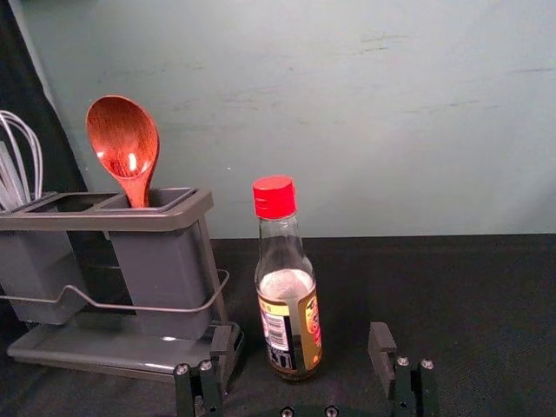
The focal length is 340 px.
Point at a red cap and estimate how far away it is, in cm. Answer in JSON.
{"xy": [273, 191], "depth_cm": 23.5}
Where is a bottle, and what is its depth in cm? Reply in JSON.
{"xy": [284, 278], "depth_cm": 25.1}
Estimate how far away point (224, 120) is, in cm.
79.6
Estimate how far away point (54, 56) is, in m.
0.814
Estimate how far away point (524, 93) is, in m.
0.660
